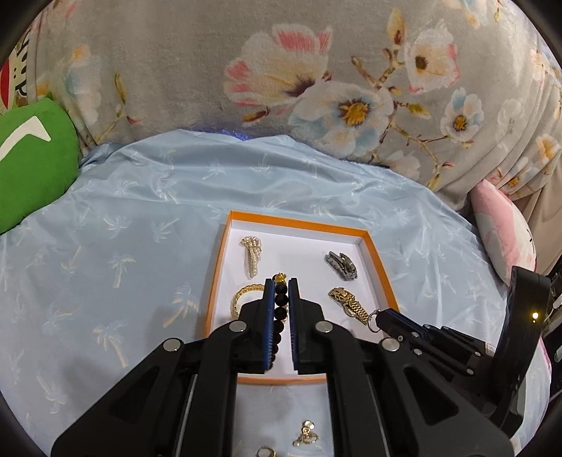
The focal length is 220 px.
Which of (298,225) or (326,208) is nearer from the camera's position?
(298,225)

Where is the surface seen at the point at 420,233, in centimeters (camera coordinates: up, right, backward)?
(-1.2, 28.4, -37.1)

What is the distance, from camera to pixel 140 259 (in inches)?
8.88

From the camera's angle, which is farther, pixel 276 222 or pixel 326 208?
pixel 326 208

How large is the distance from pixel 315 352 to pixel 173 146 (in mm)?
394

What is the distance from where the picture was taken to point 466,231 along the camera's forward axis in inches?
18.31

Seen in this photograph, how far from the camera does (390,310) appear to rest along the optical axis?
0.593 feet

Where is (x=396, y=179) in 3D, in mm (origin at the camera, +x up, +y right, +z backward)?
(125, 299, -492)

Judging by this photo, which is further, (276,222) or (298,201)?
(298,201)

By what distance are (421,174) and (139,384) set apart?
0.666m

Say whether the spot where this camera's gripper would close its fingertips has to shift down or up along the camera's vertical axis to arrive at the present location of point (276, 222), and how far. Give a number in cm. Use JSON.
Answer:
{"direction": "up", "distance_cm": 4.2}

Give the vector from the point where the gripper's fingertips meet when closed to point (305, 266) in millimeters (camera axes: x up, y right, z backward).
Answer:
(-16, 33, -147)

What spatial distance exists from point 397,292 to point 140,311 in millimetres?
329

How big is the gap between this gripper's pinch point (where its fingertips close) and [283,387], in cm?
11.4

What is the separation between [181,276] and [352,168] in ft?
1.248

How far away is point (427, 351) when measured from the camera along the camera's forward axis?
0.111 meters

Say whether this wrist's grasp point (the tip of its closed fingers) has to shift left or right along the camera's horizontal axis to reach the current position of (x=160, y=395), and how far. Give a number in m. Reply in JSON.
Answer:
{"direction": "left", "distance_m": 0.033}

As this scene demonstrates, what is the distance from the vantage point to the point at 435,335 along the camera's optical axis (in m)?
0.135

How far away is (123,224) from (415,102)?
59.6cm

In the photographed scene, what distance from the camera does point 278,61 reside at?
0.958 ft

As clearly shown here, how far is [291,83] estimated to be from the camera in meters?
0.330

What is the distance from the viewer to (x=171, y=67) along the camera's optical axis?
0.268m

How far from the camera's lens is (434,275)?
30.7 centimetres

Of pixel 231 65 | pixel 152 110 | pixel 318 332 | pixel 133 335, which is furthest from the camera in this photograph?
pixel 152 110

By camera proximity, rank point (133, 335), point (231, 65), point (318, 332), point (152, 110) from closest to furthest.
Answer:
point (318, 332)
point (133, 335)
point (231, 65)
point (152, 110)

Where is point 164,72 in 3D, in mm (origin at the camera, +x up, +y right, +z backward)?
(282, -211, -272)

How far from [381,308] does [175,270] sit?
0.846 feet
